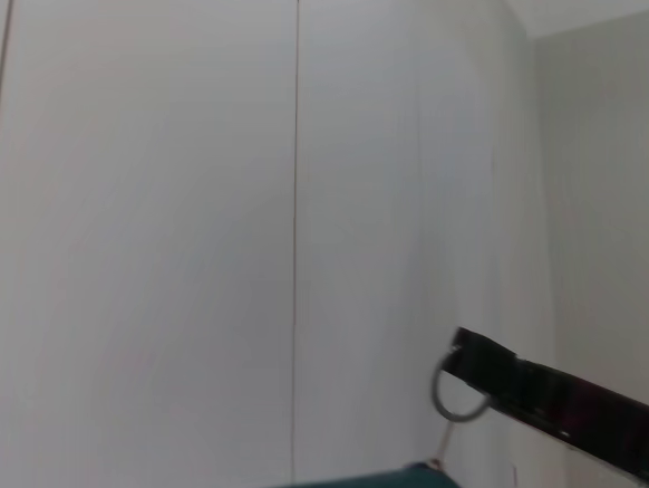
In this image, the depth of the surface at (517, 97) is roughly 1.60 m.
In this image, the depth of the surface at (528, 60) is roughly 1.72 m.
In this image, the depth of the surface at (229, 60) is roughly 0.71 m.
In this image, the depth of the surface at (630, 96) is roughly 1.64 m.
In this image, the depth of the surface at (476, 206) is roughly 1.29 m.
In this image, the depth of the surface at (456, 38) is roughly 1.30 m.
The surface at (141, 438) has a depth from the camera of 0.56 m.
